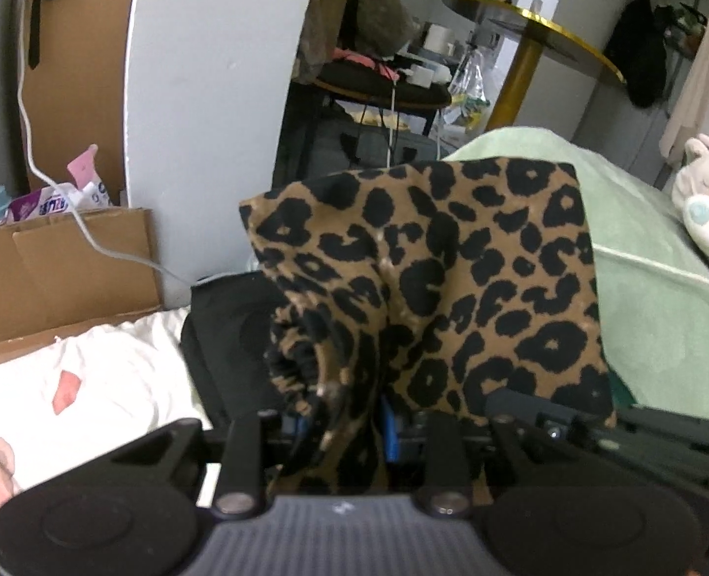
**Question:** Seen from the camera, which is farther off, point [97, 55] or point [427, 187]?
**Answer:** Point [97, 55].

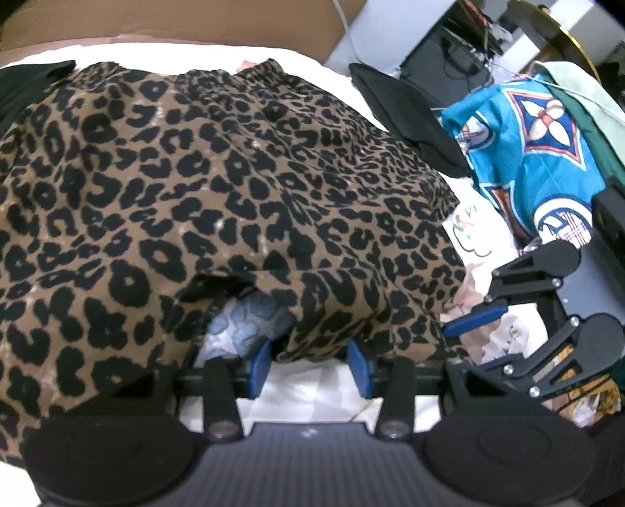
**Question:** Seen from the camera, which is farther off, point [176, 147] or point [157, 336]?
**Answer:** Point [176, 147].

